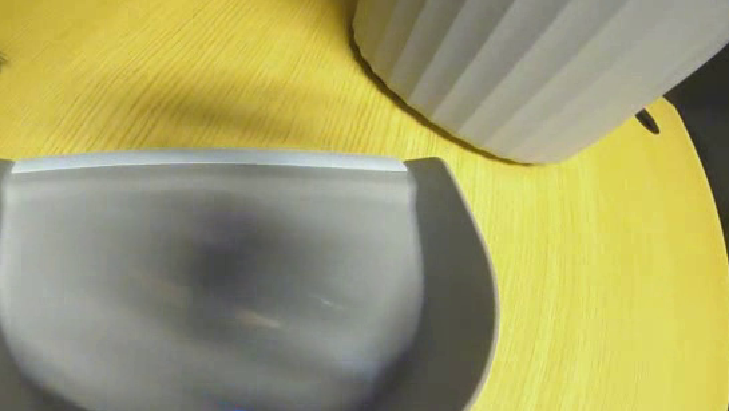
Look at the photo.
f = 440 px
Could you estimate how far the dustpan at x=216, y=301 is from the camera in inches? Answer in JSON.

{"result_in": 5.8}

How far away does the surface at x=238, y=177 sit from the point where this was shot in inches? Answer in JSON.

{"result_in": 6.6}

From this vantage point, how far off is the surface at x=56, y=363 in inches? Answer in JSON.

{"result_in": 4.4}

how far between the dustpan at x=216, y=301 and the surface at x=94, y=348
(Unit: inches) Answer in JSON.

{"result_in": 2.0}

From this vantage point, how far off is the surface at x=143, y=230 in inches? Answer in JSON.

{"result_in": 5.9}

